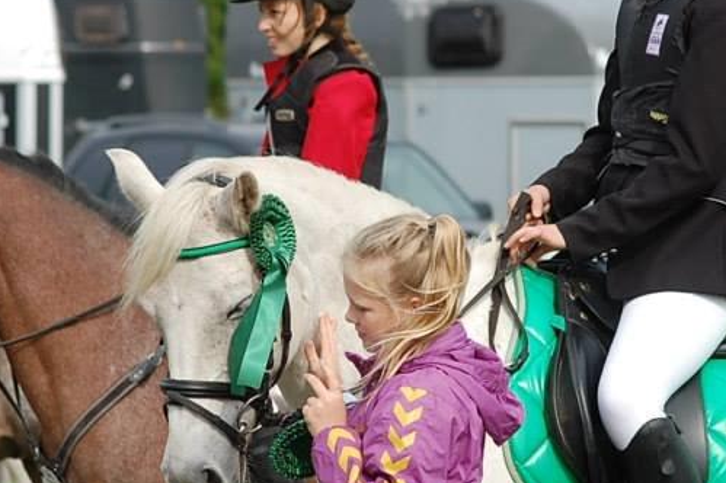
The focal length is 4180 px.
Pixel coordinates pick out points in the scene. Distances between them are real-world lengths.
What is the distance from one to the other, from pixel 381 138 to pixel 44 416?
1.33 m

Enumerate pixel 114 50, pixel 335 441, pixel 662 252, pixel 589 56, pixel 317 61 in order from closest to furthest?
pixel 335 441 → pixel 662 252 → pixel 317 61 → pixel 589 56 → pixel 114 50

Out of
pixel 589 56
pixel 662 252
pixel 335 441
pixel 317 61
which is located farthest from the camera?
pixel 589 56

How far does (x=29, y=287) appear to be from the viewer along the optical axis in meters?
12.6

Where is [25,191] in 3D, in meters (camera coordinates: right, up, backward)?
(-1.04, 0.15, -12.89)

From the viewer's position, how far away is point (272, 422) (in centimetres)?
972

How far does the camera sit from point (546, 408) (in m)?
9.68

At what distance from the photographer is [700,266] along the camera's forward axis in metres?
9.72

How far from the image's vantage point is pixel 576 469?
9660 millimetres

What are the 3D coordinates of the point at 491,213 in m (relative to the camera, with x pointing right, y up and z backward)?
(0.83, 0.18, -27.00)

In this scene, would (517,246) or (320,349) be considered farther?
(517,246)

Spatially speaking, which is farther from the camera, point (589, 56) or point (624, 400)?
point (589, 56)

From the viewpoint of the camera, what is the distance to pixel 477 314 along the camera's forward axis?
980 cm

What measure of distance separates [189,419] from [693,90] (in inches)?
57.1

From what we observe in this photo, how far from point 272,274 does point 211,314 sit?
0.18 meters

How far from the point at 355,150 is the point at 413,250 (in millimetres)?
4115

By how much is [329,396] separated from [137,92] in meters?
33.7

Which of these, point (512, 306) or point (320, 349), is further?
point (512, 306)

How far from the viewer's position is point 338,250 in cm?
979

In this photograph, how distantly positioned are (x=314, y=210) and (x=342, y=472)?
6.19 ft

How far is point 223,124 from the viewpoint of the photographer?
28.5 meters

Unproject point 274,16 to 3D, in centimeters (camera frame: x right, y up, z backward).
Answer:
(-27, 68, -1265)

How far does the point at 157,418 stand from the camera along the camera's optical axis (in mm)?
12058
